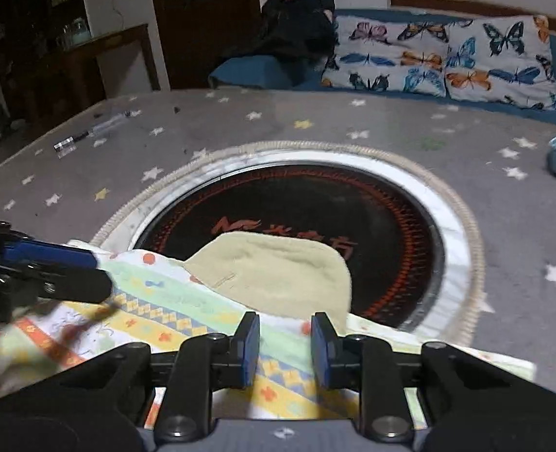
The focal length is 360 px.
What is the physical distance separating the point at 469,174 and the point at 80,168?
18.13 inches

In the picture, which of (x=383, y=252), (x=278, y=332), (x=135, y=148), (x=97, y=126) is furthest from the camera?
(x=97, y=126)

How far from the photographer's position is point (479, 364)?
73 mm

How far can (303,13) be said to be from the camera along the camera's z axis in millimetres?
1573

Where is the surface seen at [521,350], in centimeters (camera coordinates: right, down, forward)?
(13.6, 6.9, 16.0)

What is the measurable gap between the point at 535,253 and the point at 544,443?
8.96 inches

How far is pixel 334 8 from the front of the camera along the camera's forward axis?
1.758 meters

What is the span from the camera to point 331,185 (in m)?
0.323

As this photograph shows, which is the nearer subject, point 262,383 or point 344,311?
point 262,383

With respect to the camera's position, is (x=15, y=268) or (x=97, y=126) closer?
(x=15, y=268)

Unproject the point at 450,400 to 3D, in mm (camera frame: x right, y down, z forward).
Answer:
(35, 35, 61)

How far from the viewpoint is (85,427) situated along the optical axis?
49mm

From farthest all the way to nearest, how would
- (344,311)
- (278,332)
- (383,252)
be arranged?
(383,252)
(344,311)
(278,332)

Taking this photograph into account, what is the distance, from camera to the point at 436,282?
0.216 metres

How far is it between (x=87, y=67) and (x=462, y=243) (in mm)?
3175

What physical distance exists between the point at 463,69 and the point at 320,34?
0.720 metres

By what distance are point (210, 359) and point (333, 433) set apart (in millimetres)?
41

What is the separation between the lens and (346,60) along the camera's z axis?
5.449ft

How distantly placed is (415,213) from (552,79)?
1.729 m

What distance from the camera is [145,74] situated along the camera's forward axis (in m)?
2.607

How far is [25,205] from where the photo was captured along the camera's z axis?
1.210 feet

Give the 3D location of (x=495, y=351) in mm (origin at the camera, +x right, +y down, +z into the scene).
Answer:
(119, 68, 164)

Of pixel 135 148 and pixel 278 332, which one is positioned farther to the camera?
pixel 135 148
